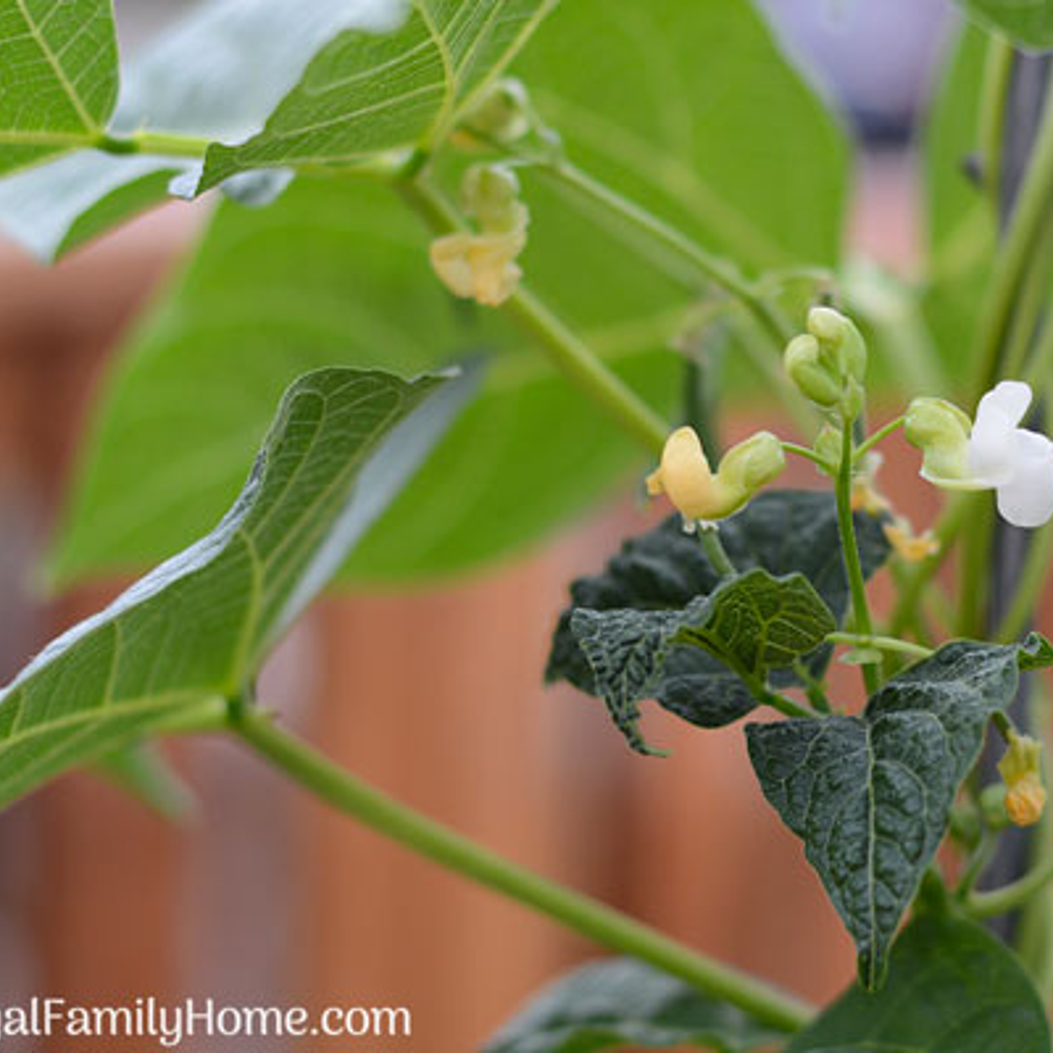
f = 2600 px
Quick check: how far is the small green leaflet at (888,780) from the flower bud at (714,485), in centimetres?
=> about 3.5 centimetres
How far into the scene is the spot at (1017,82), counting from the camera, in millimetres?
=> about 367 millimetres
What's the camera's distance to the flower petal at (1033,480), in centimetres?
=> about 25.7 centimetres
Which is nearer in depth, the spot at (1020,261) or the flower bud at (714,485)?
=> the flower bud at (714,485)
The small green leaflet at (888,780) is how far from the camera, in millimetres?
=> about 255 millimetres
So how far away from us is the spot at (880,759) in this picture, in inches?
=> about 10.2 inches
